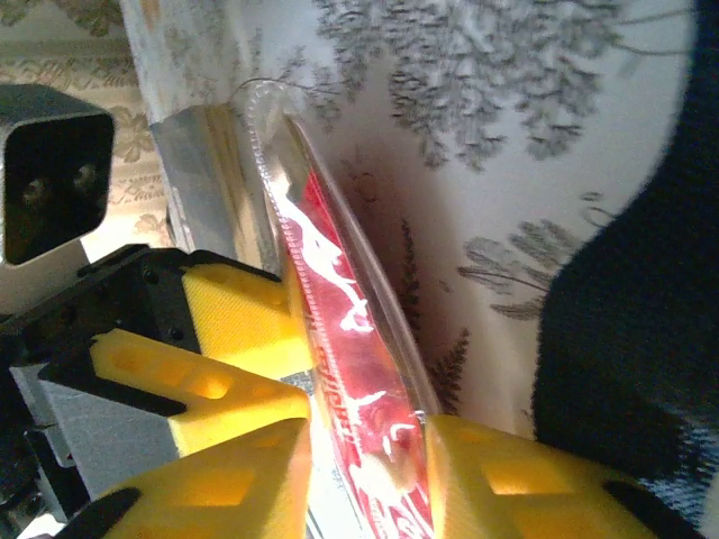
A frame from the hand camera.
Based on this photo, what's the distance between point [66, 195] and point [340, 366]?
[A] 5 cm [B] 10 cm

[B] 10 cm

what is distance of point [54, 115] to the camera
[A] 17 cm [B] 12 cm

[B] 12 cm

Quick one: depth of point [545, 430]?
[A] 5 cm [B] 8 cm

[B] 8 cm

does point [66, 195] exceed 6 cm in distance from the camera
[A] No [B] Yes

[B] Yes

